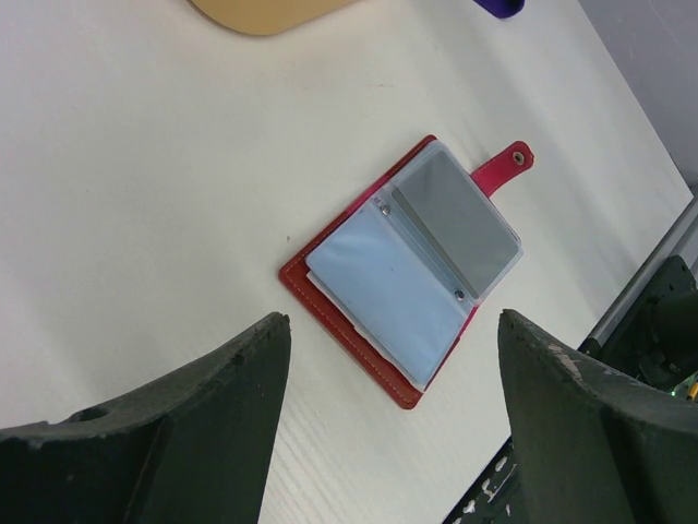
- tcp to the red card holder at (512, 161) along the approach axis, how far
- 182 mm
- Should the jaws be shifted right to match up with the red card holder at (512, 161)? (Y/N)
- Y
